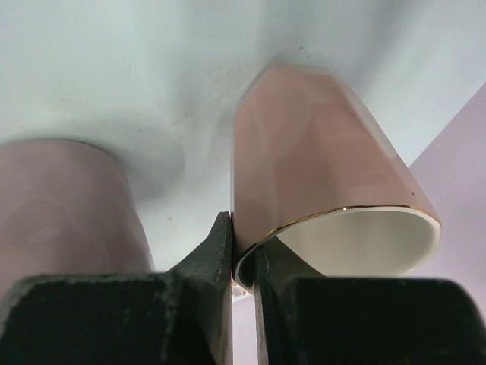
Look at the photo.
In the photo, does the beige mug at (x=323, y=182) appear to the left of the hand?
No.

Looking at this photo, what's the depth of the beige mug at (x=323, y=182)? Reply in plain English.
102 mm or so.

